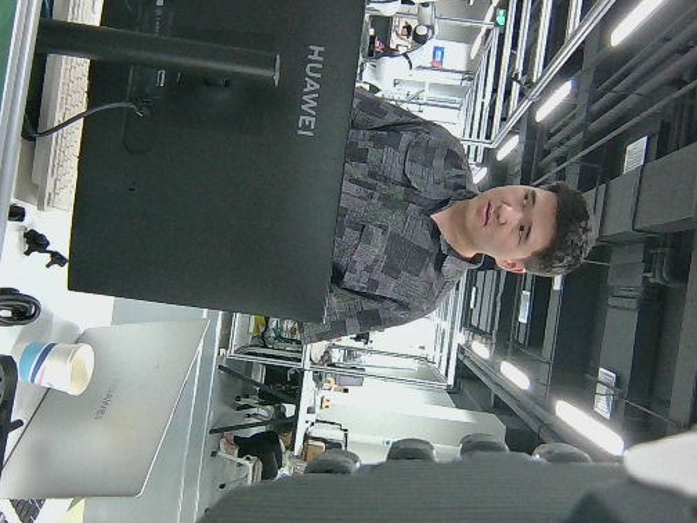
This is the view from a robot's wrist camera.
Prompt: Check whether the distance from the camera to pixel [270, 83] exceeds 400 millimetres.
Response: Yes

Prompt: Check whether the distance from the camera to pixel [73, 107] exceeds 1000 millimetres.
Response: No

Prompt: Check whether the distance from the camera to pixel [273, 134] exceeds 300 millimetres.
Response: Yes

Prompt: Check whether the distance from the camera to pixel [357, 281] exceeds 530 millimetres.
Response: Yes

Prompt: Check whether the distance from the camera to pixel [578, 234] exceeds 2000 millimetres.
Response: No

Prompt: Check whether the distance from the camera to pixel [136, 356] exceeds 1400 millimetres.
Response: No

